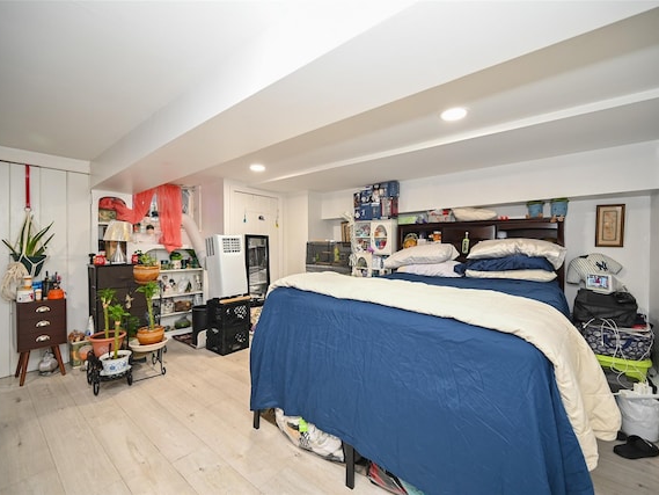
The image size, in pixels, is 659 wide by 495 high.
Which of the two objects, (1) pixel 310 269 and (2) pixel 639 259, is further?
(1) pixel 310 269

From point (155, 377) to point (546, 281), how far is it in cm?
378

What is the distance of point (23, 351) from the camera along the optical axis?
9.01 feet

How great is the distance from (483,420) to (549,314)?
540mm

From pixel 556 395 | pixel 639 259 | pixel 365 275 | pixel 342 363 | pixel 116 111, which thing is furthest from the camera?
pixel 365 275

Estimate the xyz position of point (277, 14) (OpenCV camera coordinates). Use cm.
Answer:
(-22, -97, 121)

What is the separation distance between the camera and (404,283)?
5.91ft

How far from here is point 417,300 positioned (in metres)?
1.40

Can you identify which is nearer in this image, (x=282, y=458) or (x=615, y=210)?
(x=282, y=458)

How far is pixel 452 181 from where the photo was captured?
3355 mm

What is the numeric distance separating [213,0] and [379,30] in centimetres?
71

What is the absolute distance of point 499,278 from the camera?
2697 millimetres

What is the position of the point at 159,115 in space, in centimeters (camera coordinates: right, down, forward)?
(-122, -95, 210)

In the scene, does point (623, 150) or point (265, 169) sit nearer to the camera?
point (623, 150)

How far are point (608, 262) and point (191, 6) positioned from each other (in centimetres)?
359

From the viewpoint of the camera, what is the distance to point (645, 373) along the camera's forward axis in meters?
2.03

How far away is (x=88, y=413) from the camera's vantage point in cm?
225

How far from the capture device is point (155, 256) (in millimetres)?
4065

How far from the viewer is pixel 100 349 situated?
277 cm

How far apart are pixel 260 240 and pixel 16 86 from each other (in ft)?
9.60

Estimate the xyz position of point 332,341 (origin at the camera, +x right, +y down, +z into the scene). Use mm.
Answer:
(20, 523, 1607)

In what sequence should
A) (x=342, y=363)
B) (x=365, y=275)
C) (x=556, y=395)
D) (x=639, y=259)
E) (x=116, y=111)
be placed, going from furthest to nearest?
(x=365, y=275) > (x=639, y=259) > (x=116, y=111) > (x=342, y=363) > (x=556, y=395)

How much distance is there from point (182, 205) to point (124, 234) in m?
1.10
